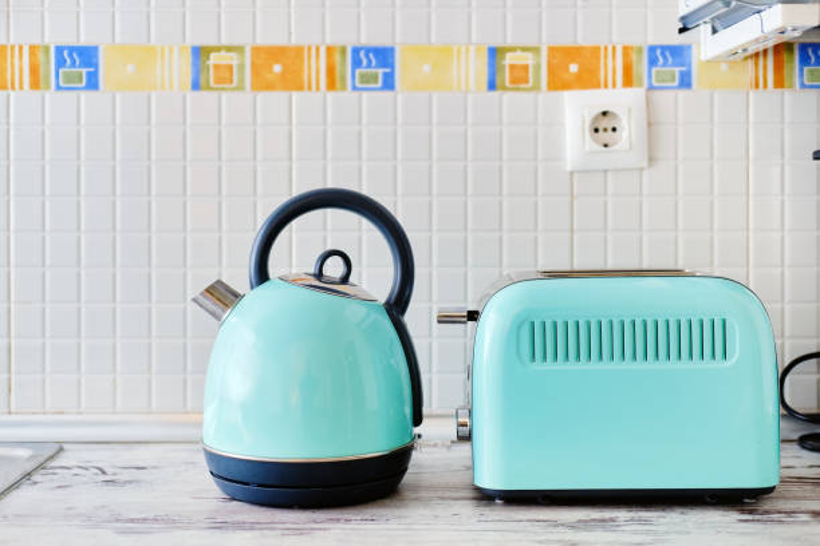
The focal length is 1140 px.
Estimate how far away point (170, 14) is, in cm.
129.6
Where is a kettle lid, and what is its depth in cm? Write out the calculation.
Position in the image: (330, 281)
Edge pixels: (280, 276), (375, 299)
Span in the image = sqrt((375 - 280)^2 + (299 - 276)^2) = 98 px
Physical span: about 8.9 cm
Depth = focal length * physical span / span in the image = 1140 * 8.9 / 98 = 103.5 cm
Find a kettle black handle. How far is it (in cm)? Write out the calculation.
Position in the image: (395, 249)
Edge pixels: (291, 198), (420, 423)
Span in the image = sqrt((420 - 291)^2 + (423 - 198)^2) = 259 px
Physical span: about 23.6 cm
Depth = focal length * physical span / span in the image = 1140 * 23.6 / 259 = 103.9 cm
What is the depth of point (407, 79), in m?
1.295
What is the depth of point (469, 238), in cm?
129.8
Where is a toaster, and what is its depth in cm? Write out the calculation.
Position in the image: (621, 386)
Edge pixels: (468, 378), (776, 394)
Span in the image = sqrt((776 - 468)^2 + (394 - 378)^2) = 308 px
Physical span: about 26.8 cm
Depth = focal length * physical span / span in the image = 1140 * 26.8 / 308 = 99.2 cm
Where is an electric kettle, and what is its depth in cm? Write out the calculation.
Position in the image: (312, 374)
Edge pixels: (294, 505), (336, 189)
Span in the image = sqrt((336 - 294)^2 + (505 - 189)^2) = 319 px
Physical span: about 27.8 cm
Depth = focal length * physical span / span in the image = 1140 * 27.8 / 319 = 99.3 cm
